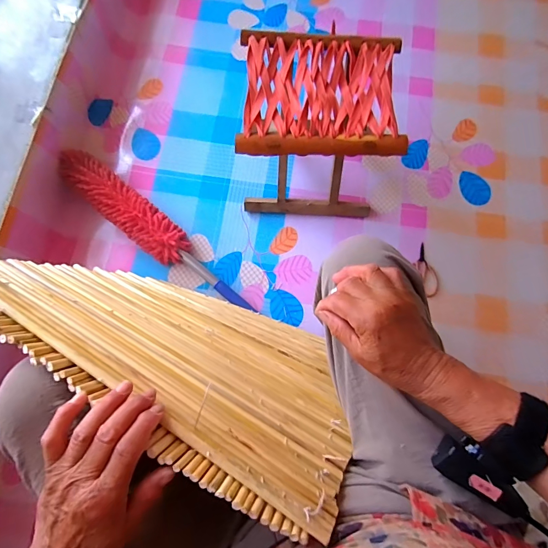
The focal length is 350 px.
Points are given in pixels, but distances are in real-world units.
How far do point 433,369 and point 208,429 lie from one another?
208 millimetres

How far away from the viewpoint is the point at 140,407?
0.287m

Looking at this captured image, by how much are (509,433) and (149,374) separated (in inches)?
12.48

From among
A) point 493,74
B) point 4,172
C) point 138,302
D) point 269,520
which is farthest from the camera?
point 493,74

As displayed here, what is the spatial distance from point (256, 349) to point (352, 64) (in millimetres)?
508

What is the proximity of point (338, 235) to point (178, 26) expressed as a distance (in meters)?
0.674

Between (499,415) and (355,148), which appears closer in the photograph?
(499,415)

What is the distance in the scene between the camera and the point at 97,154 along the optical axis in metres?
0.804

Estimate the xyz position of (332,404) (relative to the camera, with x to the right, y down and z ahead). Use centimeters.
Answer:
(7.6, 17.1, 45.1)

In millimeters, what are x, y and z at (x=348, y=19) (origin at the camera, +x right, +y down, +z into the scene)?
(194, -662, 898)

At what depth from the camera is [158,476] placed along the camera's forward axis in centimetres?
27.5

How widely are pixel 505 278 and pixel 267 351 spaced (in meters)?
0.547

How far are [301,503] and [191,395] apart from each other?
138mm

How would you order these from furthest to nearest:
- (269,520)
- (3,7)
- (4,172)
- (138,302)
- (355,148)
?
(3,7), (4,172), (355,148), (138,302), (269,520)

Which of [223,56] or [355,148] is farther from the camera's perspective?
[223,56]

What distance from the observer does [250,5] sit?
90.0 cm

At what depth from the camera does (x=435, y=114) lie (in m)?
0.829

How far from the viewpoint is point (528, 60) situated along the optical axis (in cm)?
85.2

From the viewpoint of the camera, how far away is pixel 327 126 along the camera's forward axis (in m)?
0.566

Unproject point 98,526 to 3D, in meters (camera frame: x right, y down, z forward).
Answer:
(-0.129, 0.186, 0.255)

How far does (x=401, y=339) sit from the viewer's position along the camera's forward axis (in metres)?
0.310

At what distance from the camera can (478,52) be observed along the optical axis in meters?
0.890

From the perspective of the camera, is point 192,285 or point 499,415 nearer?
point 499,415
